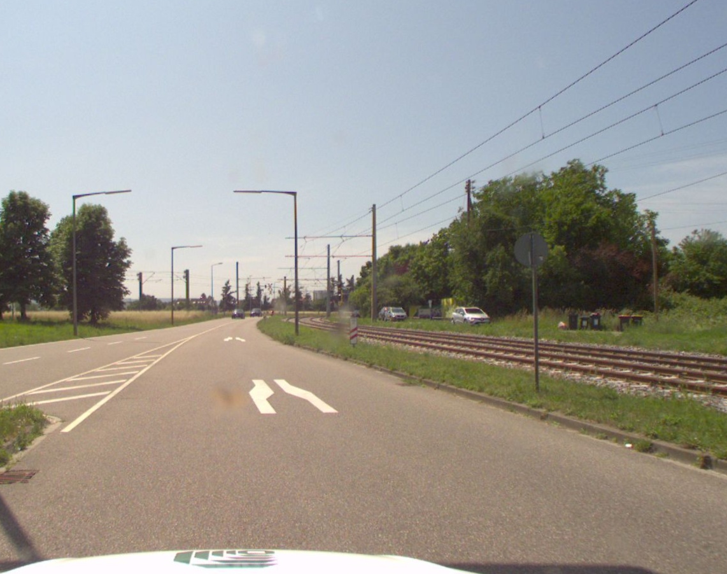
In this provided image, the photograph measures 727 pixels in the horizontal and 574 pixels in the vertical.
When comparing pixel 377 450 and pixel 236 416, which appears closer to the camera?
pixel 377 450

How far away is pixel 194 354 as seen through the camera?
23.3 metres

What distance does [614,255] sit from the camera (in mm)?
49357

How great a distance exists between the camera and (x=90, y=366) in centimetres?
1695

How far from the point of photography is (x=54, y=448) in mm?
6610

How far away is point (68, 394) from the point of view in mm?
11069

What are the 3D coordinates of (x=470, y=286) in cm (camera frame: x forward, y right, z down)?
(5317, 790, 7)

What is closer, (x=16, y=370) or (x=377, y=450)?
(x=377, y=450)

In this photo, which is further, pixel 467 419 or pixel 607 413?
pixel 467 419

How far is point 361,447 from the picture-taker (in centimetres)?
727

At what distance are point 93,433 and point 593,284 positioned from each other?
46.8 m

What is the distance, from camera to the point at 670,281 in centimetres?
5264

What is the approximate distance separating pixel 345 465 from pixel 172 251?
63004 mm

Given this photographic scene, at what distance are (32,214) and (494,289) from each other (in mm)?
36055

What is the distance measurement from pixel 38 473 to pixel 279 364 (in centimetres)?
1351

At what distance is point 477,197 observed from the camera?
190ft

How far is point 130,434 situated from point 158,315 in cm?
6680

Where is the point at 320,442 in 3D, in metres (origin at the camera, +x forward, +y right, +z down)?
(7.47, -0.56, 1.85)

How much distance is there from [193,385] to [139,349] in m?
13.5

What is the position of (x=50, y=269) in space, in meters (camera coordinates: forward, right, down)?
(44.82, -24.74, -1.49)

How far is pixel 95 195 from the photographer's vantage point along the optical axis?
35.4m

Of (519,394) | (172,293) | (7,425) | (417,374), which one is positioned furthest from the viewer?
(172,293)

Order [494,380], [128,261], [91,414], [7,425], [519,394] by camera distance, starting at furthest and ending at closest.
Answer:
1. [128,261]
2. [494,380]
3. [519,394]
4. [91,414]
5. [7,425]
